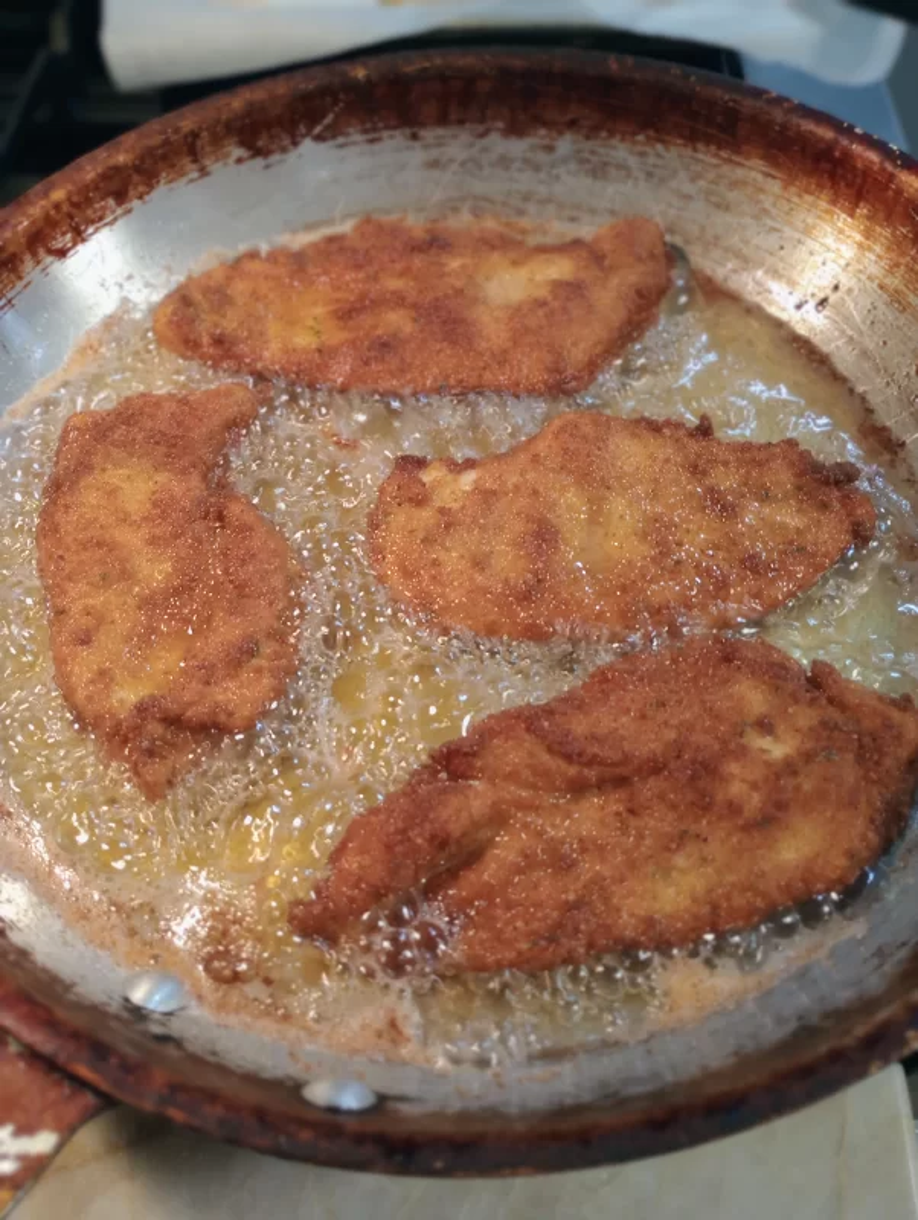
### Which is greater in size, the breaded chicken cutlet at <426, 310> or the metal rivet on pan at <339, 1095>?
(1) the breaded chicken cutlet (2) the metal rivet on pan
(1) the breaded chicken cutlet

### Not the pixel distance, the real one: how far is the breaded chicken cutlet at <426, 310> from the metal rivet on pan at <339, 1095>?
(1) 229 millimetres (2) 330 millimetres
(1) 229 millimetres

